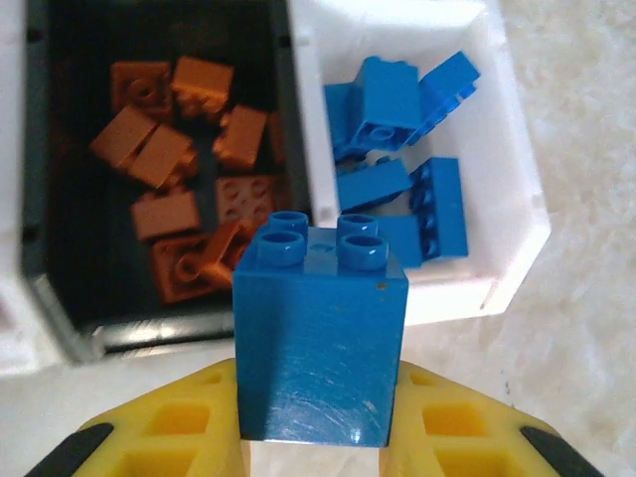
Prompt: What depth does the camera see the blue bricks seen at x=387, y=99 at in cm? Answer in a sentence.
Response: It's roughly 21.0 centimeters from the lens.

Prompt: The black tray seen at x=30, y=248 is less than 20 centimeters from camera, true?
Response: yes

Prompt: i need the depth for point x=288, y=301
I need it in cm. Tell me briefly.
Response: About 7.0 centimeters from the camera.

